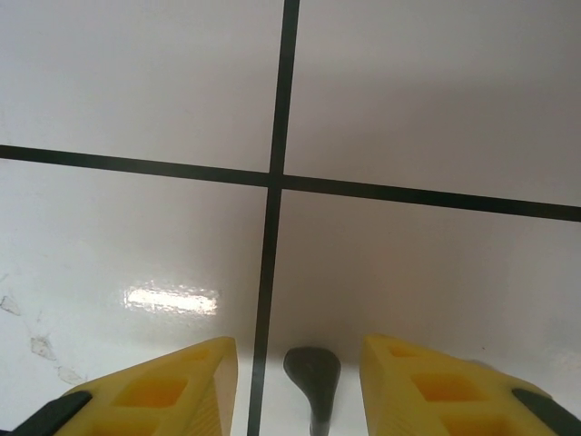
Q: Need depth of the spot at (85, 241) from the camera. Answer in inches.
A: 4.3 in
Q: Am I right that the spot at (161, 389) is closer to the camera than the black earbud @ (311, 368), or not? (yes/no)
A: yes
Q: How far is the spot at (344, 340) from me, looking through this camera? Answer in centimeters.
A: 10.7 cm
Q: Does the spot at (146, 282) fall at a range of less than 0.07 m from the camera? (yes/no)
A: no
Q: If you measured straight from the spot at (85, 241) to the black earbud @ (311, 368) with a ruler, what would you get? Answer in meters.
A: 0.078 m
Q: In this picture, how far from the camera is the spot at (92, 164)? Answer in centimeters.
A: 10.4 cm
